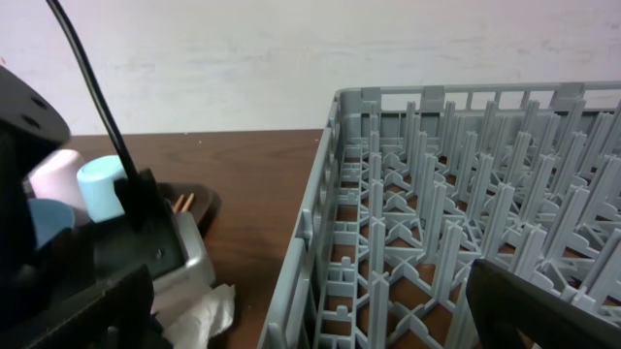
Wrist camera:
lateral gap from the gripper to the light blue cup seen at (102, 171) (centimeters; positive means right): -22.7
approach-axis distance from the gripper tips to the light blue cup seen at (102, 171) (centimeters): 24.0
